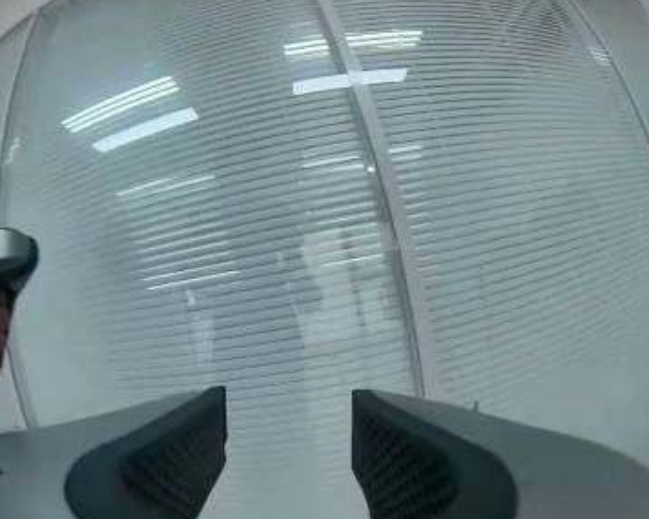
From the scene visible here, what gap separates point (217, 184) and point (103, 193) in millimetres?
297

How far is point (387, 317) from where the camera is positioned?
1.725 ft

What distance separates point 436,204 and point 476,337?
0.279 meters

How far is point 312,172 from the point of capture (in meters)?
0.534

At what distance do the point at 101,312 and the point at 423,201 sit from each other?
2.422 ft

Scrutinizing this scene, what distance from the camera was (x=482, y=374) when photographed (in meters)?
0.526

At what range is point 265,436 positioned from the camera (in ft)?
1.642

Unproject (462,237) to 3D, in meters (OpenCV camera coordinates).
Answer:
(0.278, -0.043, 0.538)

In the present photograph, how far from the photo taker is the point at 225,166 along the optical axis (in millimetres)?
526

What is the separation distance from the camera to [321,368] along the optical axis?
0.515m

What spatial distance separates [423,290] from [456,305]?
0.251 feet

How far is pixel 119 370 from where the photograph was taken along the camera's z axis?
0.487 meters

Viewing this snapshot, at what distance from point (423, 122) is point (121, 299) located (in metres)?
0.761

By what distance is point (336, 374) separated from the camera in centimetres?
51.5

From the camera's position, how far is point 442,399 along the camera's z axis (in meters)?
0.518

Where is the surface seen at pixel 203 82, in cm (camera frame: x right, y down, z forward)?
(-27.2, -41.9, 53.5)

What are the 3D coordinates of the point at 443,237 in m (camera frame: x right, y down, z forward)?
(0.237, -0.042, 0.536)

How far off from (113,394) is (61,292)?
0.285 m
